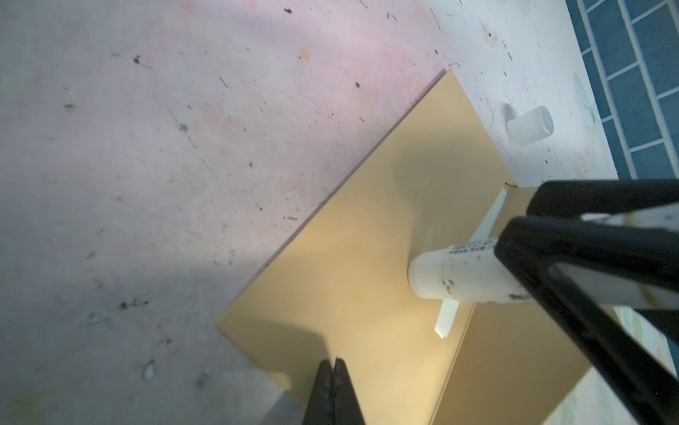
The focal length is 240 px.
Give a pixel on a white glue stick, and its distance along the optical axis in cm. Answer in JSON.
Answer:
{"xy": [459, 273], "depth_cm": 10.3}

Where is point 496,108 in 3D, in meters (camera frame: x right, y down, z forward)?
(0.151, -0.105, 0.216)

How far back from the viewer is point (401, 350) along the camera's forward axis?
0.386 feet

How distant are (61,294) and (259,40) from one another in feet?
0.392

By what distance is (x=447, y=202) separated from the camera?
0.507 ft

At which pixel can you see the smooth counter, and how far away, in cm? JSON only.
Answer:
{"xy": [147, 165], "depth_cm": 8.3}

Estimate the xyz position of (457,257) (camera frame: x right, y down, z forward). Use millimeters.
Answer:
(56, 11, 105)

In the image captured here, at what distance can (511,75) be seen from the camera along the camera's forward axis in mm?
243

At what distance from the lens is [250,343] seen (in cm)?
8.9

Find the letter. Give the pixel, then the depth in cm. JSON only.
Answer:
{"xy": [447, 316], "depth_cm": 13.7}

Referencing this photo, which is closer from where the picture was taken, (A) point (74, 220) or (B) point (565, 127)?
(A) point (74, 220)

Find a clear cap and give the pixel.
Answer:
[529,126]

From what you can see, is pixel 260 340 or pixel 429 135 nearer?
pixel 260 340

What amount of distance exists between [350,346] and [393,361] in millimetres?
26

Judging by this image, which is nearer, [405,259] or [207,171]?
[207,171]

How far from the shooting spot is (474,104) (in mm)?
198

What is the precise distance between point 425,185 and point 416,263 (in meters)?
0.049

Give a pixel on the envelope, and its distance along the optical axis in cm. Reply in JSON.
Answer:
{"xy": [349, 239], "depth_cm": 11.5}

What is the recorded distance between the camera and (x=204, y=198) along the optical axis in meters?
0.090

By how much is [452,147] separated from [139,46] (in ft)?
0.582

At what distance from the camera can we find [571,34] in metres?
0.376

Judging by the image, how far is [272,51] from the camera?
115mm
